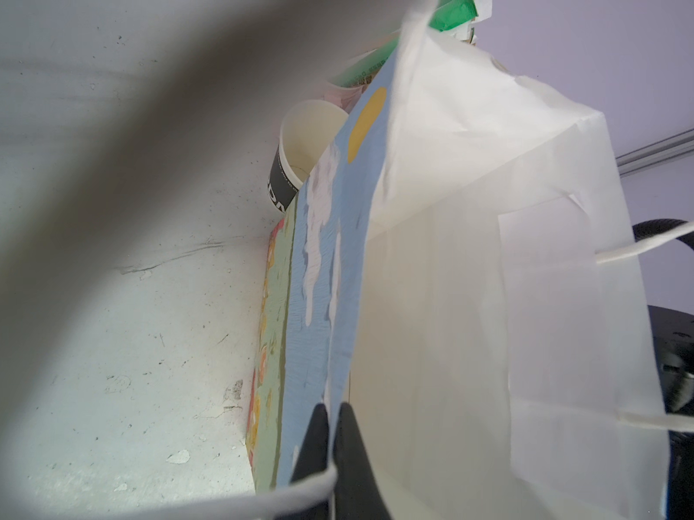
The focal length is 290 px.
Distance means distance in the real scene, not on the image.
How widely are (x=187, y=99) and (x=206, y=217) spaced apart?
0.421ft

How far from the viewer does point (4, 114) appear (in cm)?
24.4

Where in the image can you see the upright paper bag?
(466,293)

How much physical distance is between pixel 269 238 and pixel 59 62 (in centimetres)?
25.3

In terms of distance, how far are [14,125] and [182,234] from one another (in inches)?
6.35

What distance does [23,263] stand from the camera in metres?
0.24

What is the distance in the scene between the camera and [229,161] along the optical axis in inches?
13.01

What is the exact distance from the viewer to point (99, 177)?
0.886 ft

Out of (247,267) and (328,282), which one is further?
(247,267)

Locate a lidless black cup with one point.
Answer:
[308,140]

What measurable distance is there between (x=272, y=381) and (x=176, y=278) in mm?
159

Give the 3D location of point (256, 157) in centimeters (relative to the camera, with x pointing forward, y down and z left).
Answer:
(34.7, -11.6, 10.9)

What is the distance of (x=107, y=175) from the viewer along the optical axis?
273 mm

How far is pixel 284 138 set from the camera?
25.3 centimetres

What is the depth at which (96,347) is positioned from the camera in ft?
0.83

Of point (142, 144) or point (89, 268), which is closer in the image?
point (89, 268)

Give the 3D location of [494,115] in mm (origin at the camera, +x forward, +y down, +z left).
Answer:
(135, -61, -66)

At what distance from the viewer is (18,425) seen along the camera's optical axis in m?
0.22

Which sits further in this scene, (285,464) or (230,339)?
(230,339)
